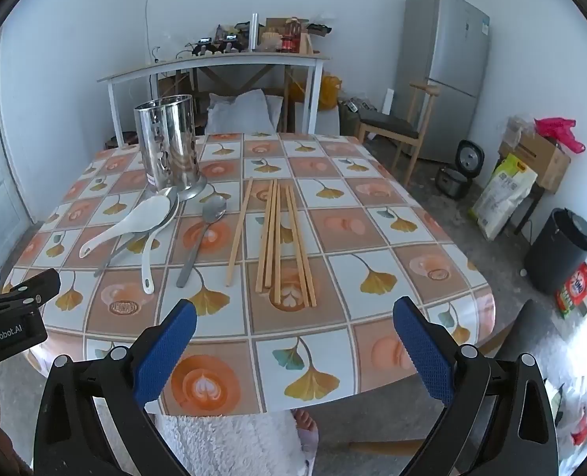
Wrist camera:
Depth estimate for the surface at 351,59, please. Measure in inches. It's roughly 68.7 in from the lens.
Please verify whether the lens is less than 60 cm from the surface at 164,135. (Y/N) Y
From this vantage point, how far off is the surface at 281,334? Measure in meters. I'd say 0.217 m.
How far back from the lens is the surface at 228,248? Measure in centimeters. Looks like 29.8 cm.
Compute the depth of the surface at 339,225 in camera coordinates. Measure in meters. Depth: 0.349 m.
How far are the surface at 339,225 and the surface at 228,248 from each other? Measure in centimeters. That's roughly 16.1 cm.
